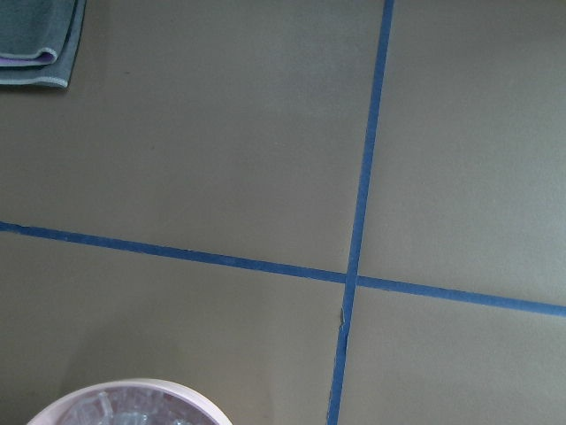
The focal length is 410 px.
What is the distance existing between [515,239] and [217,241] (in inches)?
11.65

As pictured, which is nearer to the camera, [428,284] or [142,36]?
[428,284]

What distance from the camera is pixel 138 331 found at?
40.1 centimetres

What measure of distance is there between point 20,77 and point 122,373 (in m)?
0.320

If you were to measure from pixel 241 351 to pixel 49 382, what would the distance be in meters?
0.190

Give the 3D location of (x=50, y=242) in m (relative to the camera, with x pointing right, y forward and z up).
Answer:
(-0.236, 0.414, -0.031)

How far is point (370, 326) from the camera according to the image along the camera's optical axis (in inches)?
15.63

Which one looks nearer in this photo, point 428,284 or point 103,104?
point 428,284

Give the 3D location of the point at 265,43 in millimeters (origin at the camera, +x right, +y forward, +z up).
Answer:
(-20, 436, 178)

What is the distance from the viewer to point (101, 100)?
432mm

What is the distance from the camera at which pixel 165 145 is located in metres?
0.424

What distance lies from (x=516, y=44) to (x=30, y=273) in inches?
21.77

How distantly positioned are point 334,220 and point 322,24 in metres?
0.210

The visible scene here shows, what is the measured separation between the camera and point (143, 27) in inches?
17.37

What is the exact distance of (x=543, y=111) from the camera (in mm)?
419

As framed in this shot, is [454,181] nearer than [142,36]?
Yes

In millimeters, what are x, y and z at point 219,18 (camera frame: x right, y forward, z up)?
(-69, 440, 208)

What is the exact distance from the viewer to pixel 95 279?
0.408 metres

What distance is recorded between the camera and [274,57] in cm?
43.3

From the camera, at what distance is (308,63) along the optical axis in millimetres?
432

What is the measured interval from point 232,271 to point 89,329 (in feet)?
0.495
